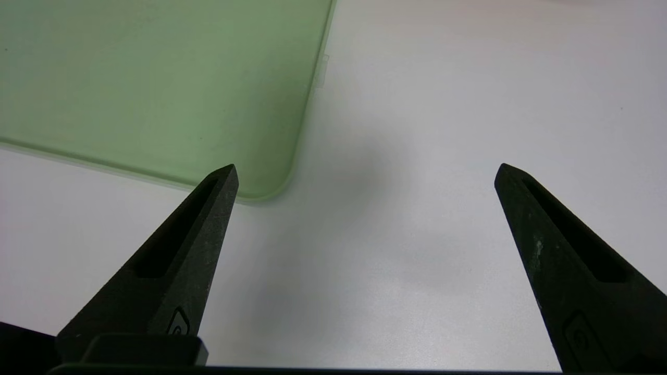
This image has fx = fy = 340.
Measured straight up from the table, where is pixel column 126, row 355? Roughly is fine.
It's 22 centimeters up.
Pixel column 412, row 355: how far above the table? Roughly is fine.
Its height is 0 centimeters.
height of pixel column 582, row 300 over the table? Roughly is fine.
Its height is 20 centimeters.
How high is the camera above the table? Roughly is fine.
The camera is at 28 centimeters.
